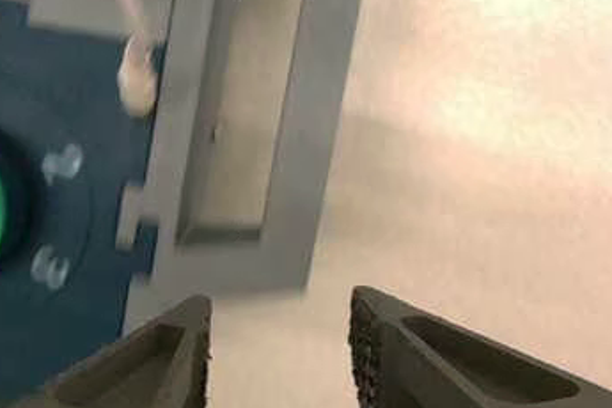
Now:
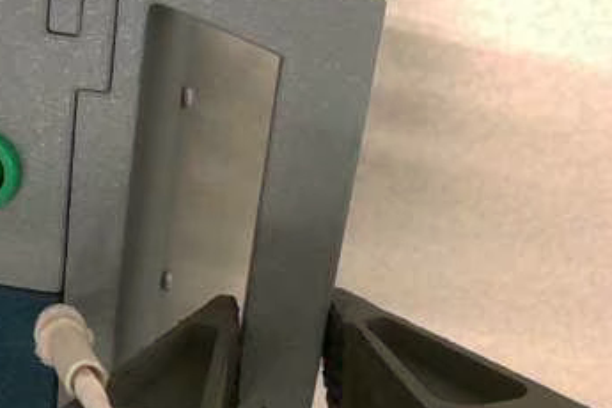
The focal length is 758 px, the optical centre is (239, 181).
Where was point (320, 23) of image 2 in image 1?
out of view
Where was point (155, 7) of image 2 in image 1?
out of view
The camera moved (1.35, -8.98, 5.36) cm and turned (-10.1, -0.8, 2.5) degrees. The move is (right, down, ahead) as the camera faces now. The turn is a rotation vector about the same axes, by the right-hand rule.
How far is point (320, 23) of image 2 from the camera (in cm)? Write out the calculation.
Same point in image 1: out of view, so can't triangulate
Estimated depth ≈ 12.0 cm
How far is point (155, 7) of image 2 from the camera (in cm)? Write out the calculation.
Same point in image 1: out of view, so can't triangulate
Estimated depth ≈ 12.5 cm
